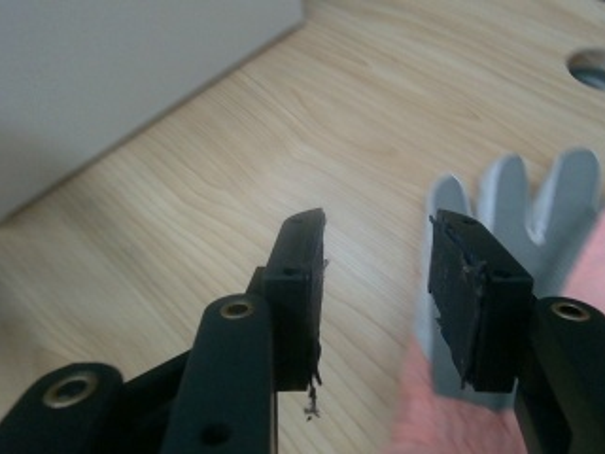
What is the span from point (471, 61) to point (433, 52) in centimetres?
3.1

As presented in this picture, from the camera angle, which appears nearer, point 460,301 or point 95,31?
point 460,301

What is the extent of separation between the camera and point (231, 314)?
0.230 ft

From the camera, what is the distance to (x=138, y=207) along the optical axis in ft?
0.89

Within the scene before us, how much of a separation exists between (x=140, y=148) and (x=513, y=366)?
28.3 centimetres

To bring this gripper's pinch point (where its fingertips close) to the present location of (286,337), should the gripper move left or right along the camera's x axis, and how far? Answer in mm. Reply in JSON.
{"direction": "left", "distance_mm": 21}

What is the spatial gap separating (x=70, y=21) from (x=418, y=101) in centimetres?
21.9

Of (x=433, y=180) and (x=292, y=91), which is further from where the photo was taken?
(x=292, y=91)

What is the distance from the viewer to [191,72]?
0.31 metres

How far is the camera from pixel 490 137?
0.868 ft

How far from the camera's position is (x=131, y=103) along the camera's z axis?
28.9 cm

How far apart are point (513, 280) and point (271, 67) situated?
11.86 inches

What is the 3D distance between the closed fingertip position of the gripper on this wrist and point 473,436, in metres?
0.10

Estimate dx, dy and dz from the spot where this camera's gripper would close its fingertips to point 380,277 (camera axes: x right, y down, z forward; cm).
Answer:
(2.4, 2.1, 11.0)

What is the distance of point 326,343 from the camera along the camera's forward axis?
206 millimetres

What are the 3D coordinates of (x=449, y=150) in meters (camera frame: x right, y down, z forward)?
(0.097, -0.050, 0.262)

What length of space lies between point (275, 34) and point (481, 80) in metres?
0.17

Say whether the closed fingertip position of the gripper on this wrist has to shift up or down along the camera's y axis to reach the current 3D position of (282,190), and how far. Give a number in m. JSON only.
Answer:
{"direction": "up", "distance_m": 0.030}

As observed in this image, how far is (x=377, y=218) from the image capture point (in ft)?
0.79

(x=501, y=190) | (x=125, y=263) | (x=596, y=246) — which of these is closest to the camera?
(x=596, y=246)

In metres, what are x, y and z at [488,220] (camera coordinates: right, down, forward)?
(0.096, -0.003, 0.203)

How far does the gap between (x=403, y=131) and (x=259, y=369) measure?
24.8 centimetres

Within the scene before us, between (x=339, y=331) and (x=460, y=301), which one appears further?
(x=339, y=331)

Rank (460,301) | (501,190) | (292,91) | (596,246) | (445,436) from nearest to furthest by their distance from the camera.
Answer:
(460,301)
(445,436)
(596,246)
(501,190)
(292,91)

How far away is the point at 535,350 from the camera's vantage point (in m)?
0.07

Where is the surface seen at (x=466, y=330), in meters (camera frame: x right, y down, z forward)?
(0.032, 0.020, 0.077)

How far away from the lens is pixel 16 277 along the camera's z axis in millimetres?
253
